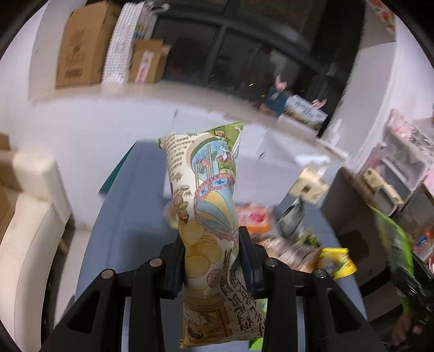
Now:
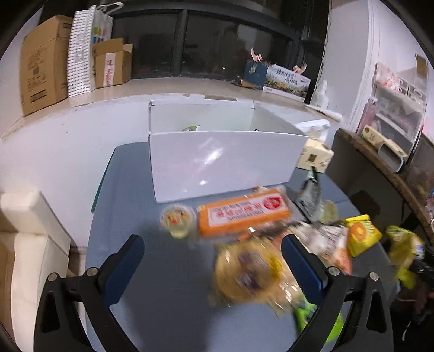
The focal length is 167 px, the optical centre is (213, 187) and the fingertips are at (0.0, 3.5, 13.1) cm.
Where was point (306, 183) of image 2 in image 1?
[291, 208]
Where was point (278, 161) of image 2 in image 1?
[272, 185]
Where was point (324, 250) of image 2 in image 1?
[292, 263]
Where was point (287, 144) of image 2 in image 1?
[283, 172]
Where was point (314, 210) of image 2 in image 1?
[293, 231]
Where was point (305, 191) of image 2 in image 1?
[288, 214]
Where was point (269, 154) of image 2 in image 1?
[265, 177]
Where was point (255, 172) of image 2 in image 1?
[252, 191]
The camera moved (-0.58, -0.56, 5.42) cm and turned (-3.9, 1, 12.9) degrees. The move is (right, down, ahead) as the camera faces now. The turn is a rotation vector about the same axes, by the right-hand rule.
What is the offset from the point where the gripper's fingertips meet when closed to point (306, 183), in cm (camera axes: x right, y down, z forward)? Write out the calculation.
Match in image 1: (291, 208)
Lens distortion: too large to triangulate
Depth by eye ≈ 24.5 cm
Right of the camera ≈ 15.1 cm
Down from the camera ≈ -0.7 cm
Offset = (right, down, depth) - fingertips = (15.1, -0.7, 24.5) - (0.0, 3.5, 13.1) = (15.1, -4.2, 11.4) cm
Would the fingertips close on that exact spot? no
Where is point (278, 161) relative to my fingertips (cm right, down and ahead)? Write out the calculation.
Match in image 1: (272, 185)
Lens distortion: too large to triangulate
Depth by eye ≈ 29.6 cm
Right of the camera ≈ 12.2 cm
Down from the camera ≈ -4.9 cm
Offset = (right, down, depth) - fingertips = (12.2, -4.9, 29.6) - (0.0, 3.5, 13.1) = (12.2, -8.4, 16.5) cm
Would the fingertips close on that exact spot? no
